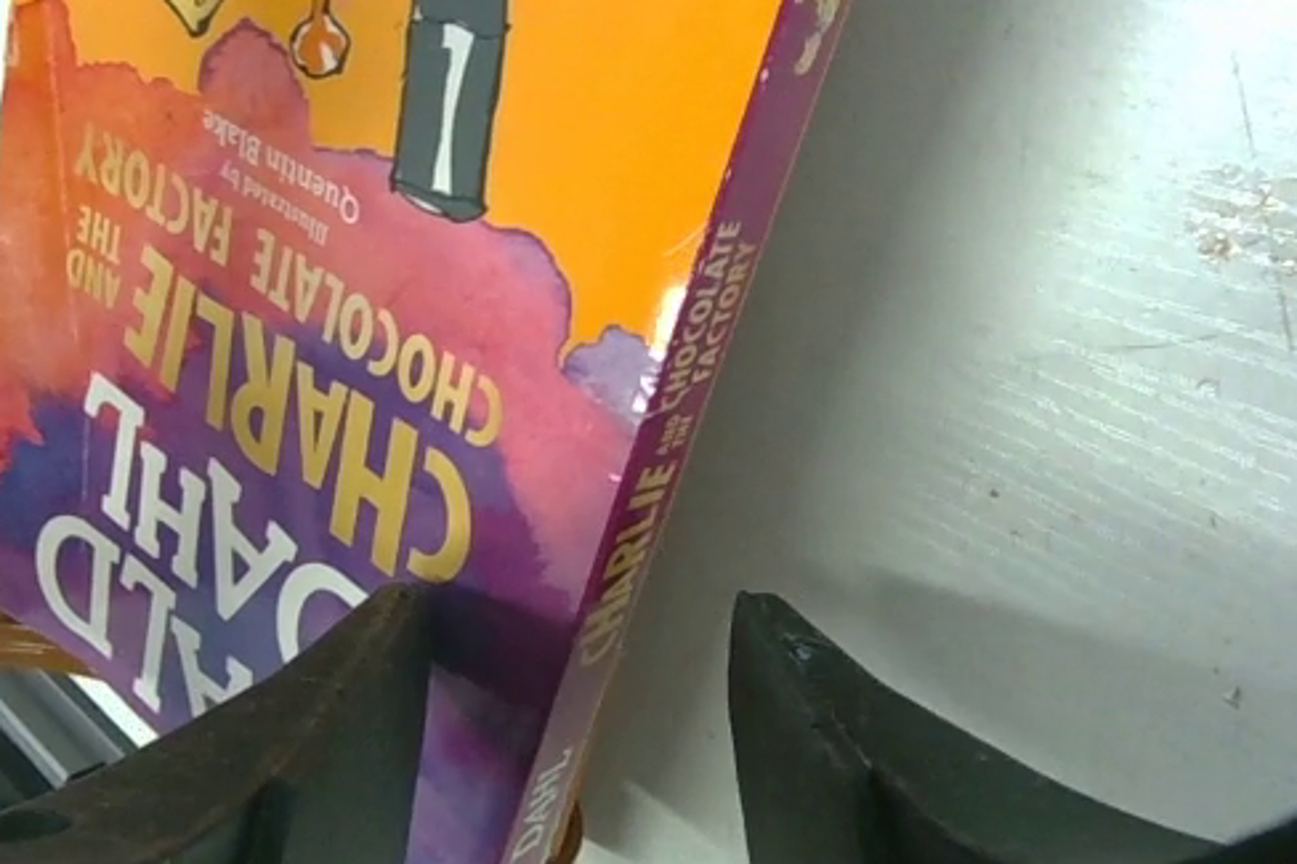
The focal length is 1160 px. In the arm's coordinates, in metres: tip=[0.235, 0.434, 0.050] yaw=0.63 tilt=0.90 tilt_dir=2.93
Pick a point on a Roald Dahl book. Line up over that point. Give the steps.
Roald Dahl book: pixel (415, 67)
Spot straight below the gripper: (576, 612)
Gap right in the image ≈ -0.016 m
Gap up in the image ≈ 0.068 m
Image right, in the arm's axes = (cos(yaw), sin(yaw)) = (cos(0.63), sin(0.63)) = (0.808, 0.589)
Image up, in the arm's axes = (-sin(yaw), cos(yaw)) = (-0.589, 0.808)
Move = gap right · image right + gap up · image up = -0.016 · (0.808, 0.589) + 0.068 · (-0.589, 0.808) = (-0.053, 0.046) m
Goal = tip + move = (0.235, 0.434) + (-0.053, 0.046) = (0.182, 0.480) m
Length of the move = √((-0.053)² + 0.046²) = 0.070 m
Lined up already (within 0.02 m)? 0.070 ≥ 0.02, so no
